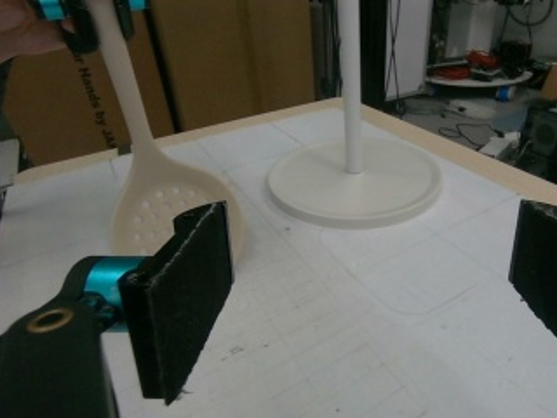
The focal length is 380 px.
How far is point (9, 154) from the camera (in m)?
1.987
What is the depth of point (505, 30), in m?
3.210
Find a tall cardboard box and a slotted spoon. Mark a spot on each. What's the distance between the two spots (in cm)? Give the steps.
Tall cardboard box: at (234, 44), depth ≈ 180.3 cm
Slotted spoon: at (167, 187), depth ≈ 29.1 cm
Offset in the image plane ≈ 84.1 cm
Depth offset = 180.3 - 29.1 = 151.2 cm
Distance = sqrt(offset in the image plane^2 + depth offset^2) = sqrt(84.1^2 + 151.2^2) = 173.0 cm
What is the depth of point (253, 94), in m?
1.971
